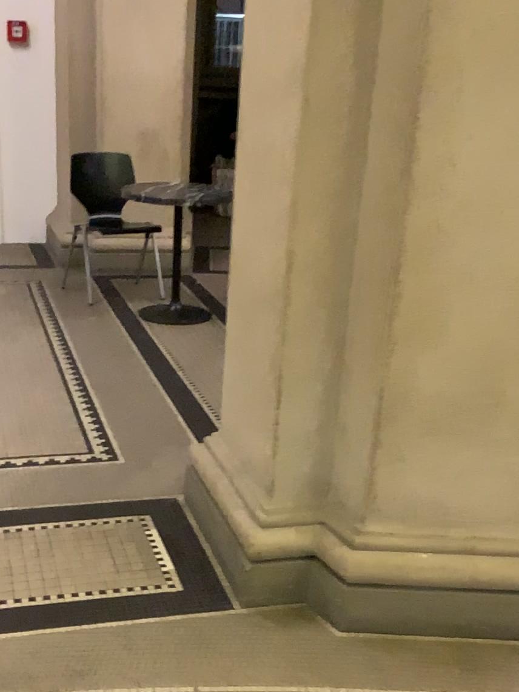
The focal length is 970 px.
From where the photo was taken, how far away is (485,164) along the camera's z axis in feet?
7.70

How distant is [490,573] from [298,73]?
1.38 m

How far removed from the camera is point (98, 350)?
191 inches

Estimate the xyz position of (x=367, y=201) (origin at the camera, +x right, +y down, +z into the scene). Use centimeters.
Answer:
(27, -36, 249)

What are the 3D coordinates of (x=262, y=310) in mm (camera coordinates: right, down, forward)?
(7, -96, 2633)

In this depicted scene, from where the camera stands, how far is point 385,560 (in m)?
2.58

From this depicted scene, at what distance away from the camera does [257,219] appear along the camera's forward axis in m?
2.60

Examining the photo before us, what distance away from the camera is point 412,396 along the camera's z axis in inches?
98.4

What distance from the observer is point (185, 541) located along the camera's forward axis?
2996 mm

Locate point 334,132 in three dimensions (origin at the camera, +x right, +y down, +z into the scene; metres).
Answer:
(0.19, -0.53, 2.50)

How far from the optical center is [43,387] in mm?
4274

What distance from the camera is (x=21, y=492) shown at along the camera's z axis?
3.25 metres

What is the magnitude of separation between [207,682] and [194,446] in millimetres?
1171

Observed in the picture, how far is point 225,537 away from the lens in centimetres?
289

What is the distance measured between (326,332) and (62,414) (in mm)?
1695
